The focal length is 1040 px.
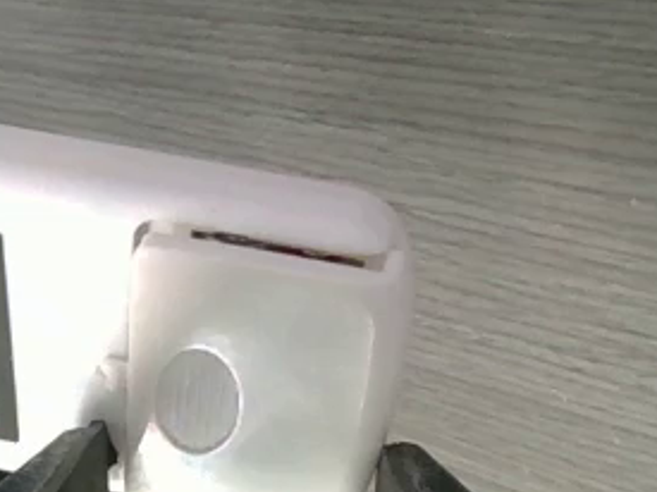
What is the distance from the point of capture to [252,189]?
0.128m

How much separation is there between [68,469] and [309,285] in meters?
0.037

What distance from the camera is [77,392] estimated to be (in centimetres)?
13.9

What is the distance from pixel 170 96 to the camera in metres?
0.254

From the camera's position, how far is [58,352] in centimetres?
13.5

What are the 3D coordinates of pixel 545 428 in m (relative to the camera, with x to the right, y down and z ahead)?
(0.048, 0.041, 0.230)

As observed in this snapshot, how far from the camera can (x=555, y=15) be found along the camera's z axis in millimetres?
189

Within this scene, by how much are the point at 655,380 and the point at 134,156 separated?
0.124 meters

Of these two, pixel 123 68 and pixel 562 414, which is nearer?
pixel 562 414

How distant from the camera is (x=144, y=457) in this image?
14.0 cm

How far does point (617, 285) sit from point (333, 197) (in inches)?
3.69

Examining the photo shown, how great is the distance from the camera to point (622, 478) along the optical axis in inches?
8.80

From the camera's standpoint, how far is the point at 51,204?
0.409 feet

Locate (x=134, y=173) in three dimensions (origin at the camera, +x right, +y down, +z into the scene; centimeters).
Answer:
(-2.4, -0.9, 12.8)

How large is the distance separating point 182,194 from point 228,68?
118 millimetres

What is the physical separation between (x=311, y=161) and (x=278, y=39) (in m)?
0.028

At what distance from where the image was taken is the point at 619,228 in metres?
0.199

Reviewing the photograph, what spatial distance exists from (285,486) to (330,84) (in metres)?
0.108

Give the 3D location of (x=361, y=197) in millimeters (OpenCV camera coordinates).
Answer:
(4, -6, 131)
